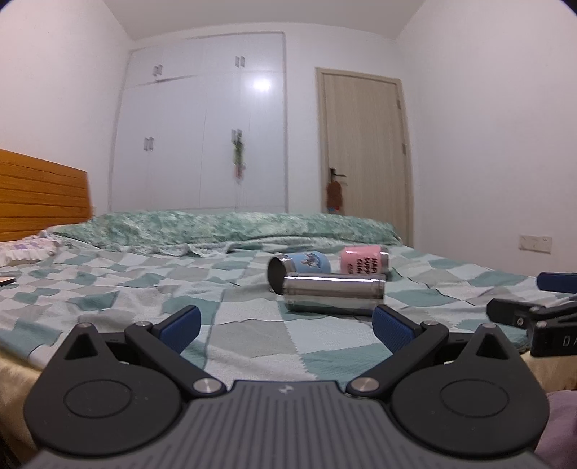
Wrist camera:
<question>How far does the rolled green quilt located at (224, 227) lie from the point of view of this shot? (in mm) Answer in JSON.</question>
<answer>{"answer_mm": 1186}</answer>
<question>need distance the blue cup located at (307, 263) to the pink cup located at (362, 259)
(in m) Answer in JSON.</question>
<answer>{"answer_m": 0.166}</answer>
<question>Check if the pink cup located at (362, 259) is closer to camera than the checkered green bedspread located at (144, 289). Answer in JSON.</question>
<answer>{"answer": false}</answer>
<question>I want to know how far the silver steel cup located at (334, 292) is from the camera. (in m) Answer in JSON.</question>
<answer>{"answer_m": 0.379}</answer>
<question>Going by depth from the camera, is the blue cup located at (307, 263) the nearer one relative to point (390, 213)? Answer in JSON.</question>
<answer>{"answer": true}</answer>
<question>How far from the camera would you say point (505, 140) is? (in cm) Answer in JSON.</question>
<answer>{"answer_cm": 121.0}</answer>
